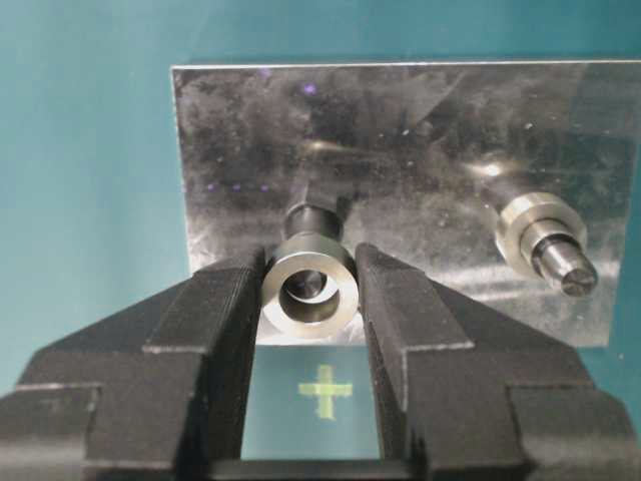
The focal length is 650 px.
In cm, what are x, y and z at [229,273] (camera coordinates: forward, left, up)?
(12.7, 1.7, -0.4)

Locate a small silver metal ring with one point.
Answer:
(308,289)

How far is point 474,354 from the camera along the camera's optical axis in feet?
0.291

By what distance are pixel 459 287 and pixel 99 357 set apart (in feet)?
0.526

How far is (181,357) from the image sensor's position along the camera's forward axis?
9.0cm

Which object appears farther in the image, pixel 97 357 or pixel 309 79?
pixel 309 79

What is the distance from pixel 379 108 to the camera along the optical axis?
207 millimetres

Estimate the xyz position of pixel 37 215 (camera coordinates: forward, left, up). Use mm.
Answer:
(249, 107, 13)

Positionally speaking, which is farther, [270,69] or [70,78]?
[70,78]

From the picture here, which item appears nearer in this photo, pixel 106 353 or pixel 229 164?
pixel 106 353

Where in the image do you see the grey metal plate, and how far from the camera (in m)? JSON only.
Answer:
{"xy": [241, 131], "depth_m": 0.211}

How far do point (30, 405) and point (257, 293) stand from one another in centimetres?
7.1

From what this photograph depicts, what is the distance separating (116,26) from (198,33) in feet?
0.092

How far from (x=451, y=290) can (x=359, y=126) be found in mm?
104

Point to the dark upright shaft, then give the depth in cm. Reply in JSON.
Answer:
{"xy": [312, 219], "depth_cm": 19.6}

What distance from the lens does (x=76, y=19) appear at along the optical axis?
0.222 metres

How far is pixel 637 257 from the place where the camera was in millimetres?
246

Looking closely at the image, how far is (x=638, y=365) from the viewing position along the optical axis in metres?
0.264

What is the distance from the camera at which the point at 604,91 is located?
0.203 metres

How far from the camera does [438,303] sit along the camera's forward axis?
4.28 inches
